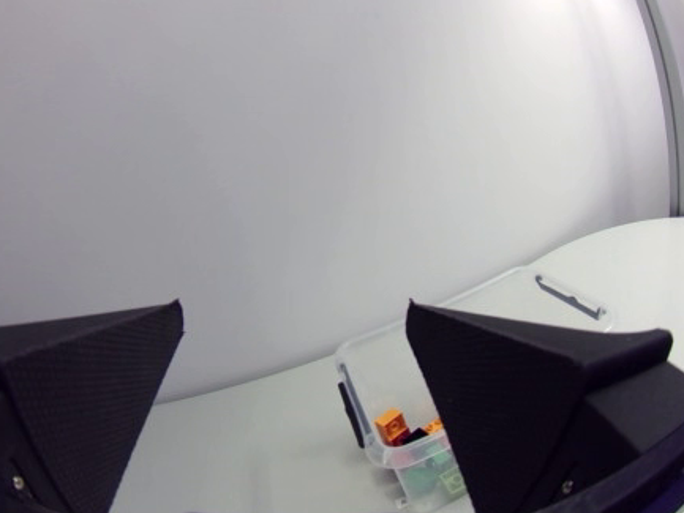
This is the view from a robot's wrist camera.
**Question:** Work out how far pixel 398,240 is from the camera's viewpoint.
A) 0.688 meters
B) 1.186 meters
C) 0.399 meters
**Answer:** A

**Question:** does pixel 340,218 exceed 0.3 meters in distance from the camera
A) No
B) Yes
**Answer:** B

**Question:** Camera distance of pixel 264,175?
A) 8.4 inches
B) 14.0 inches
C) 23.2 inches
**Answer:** C

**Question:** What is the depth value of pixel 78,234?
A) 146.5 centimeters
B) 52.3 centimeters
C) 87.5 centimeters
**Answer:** B

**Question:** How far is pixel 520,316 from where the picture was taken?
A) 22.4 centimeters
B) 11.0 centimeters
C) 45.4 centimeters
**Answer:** C

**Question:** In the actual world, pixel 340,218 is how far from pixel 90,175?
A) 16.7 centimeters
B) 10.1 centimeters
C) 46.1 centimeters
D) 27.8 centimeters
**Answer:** C

